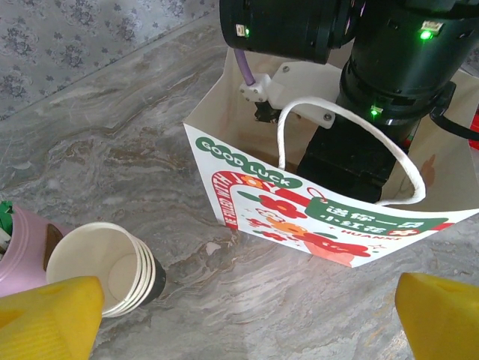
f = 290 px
Prompt: Which way, left or right, should you tell someone standing in front of the camera and facing it to turn so the pink cup at [22, 273] is straight ahead?
Response: Right.

Prompt: Of the two sideways gaps around the pink cup at [22, 273], is the gap to the left border the smaller one?
Response: Yes.

